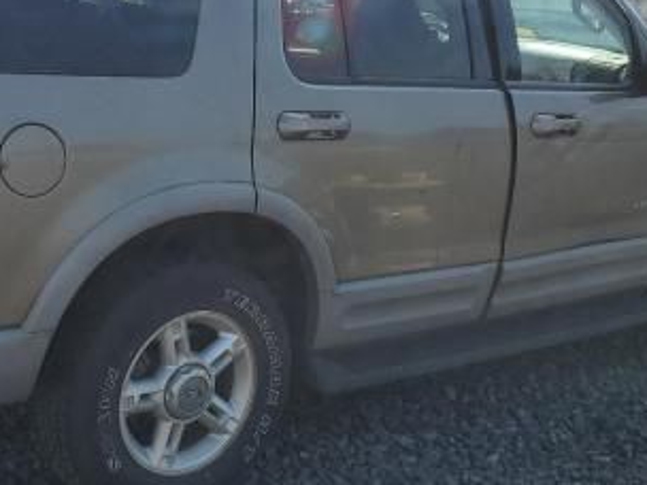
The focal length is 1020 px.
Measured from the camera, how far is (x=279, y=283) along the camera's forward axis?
342cm

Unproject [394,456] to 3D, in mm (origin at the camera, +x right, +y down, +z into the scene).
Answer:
(251, 766, 3749)

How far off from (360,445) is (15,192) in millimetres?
1750

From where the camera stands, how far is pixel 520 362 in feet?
15.7

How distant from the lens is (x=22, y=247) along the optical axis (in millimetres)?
2652

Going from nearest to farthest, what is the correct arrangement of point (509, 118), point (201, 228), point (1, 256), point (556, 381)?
point (1, 256) → point (201, 228) → point (509, 118) → point (556, 381)

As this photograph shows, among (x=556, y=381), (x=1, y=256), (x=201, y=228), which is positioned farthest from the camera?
(x=556, y=381)

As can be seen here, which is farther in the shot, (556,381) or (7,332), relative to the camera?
(556,381)

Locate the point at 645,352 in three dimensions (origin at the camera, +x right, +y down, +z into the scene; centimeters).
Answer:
(154, 52, 510)

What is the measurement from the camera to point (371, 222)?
342cm

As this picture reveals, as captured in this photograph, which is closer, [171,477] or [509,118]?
[171,477]

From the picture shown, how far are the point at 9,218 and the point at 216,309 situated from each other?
751 mm

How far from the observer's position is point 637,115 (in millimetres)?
4320

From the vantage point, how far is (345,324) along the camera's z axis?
11.5ft

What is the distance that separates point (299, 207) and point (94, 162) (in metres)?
0.72

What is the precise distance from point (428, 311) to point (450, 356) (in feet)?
0.58

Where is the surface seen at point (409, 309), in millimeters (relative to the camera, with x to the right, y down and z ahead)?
(302, 236, 3682)

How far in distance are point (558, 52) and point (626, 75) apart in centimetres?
43

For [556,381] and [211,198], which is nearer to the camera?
[211,198]

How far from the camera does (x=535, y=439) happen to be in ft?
13.1

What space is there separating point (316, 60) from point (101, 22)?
29.7 inches

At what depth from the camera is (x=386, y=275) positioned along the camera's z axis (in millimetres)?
3548

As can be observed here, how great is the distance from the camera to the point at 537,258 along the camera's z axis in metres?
4.06
